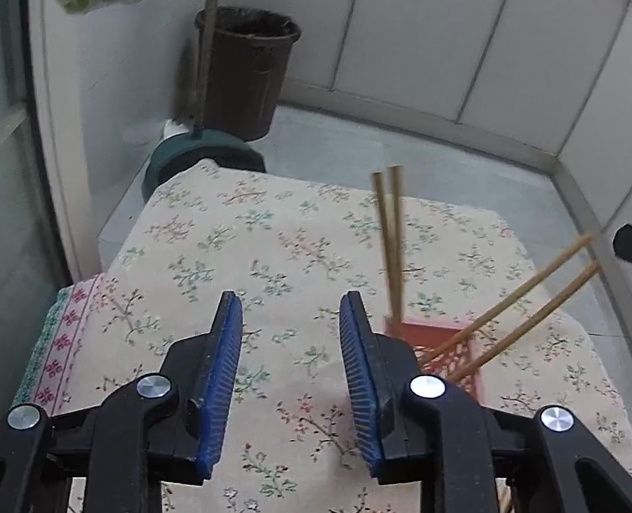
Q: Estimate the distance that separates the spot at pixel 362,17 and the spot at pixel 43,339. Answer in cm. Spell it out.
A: one hundred seven centimetres
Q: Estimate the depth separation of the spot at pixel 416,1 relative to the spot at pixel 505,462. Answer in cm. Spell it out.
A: ninety-one centimetres
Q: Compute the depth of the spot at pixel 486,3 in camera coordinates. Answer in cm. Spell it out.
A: ninety-six centimetres
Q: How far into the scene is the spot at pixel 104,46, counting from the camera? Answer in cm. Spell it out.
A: fifty-six centimetres
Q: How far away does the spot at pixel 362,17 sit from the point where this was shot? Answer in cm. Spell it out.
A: one hundred three centimetres
